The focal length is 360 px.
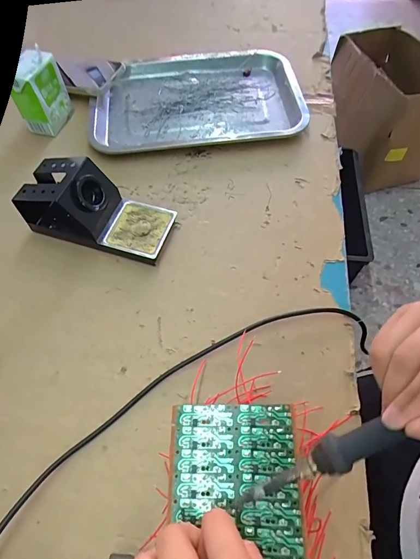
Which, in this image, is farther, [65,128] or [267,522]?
[65,128]

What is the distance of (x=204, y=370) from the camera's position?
1.147 ft

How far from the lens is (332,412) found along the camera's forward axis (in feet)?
1.072

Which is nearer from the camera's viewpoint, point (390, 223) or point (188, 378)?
point (188, 378)

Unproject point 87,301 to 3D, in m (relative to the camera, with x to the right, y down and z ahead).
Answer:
(-0.133, 0.023, 0.388)

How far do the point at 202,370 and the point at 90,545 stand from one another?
6.43 inches

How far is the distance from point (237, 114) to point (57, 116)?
25.9cm

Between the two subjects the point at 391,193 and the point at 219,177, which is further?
the point at 391,193

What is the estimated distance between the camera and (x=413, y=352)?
0.706 ft

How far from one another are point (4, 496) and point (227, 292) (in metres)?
0.267

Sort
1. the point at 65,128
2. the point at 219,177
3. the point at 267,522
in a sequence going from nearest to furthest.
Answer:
the point at 267,522, the point at 219,177, the point at 65,128

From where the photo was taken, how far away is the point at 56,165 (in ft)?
1.310

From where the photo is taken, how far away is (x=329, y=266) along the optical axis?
406 mm

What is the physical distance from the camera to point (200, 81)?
22.29 inches

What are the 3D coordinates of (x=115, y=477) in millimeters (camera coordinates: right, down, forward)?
(-80, 169, 306)

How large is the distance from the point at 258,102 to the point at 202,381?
42.6 cm

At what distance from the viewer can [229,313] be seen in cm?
37.7

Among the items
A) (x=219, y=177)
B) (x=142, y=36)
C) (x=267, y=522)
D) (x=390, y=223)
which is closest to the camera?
(x=267, y=522)

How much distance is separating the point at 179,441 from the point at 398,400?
0.518 feet

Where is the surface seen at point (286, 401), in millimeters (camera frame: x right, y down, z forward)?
(71, 113, 333)

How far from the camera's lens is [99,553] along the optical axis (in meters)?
0.281

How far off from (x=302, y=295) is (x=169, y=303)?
0.143m

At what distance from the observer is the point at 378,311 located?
118.4 centimetres
